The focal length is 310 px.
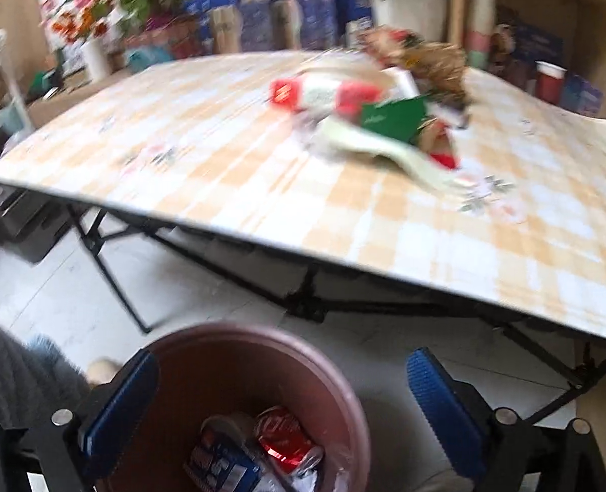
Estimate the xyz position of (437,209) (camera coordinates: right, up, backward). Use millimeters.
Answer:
(84, 23, -182)

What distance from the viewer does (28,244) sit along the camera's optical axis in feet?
2.62

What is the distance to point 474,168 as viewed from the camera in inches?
8.68

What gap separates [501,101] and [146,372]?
54.7 centimetres

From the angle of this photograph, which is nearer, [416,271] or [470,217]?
[416,271]

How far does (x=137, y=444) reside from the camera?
25.9 cm

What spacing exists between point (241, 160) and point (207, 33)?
0.92 m

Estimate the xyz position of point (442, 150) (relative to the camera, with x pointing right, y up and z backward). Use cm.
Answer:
(11.2, 7.7, -22.2)

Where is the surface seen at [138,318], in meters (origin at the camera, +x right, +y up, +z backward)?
(-0.379, -0.164, -0.631)

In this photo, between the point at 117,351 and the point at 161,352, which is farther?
the point at 117,351

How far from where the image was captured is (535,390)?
1.697 feet

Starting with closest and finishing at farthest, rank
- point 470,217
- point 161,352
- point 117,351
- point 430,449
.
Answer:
point 470,217
point 161,352
point 430,449
point 117,351

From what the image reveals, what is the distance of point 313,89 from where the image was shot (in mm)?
224

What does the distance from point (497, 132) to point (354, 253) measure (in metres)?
0.27

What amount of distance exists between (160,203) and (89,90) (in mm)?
1162

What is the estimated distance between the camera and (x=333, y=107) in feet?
0.73

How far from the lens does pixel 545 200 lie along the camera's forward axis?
193 millimetres

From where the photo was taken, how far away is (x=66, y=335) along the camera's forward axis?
0.65m

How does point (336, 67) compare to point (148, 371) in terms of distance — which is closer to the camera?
point (148, 371)

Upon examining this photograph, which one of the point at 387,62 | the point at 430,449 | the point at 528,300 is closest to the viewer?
the point at 528,300

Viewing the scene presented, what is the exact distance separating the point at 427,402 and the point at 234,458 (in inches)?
13.59

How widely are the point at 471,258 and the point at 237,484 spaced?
37.8 centimetres

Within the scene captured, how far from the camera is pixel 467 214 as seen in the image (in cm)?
17.9
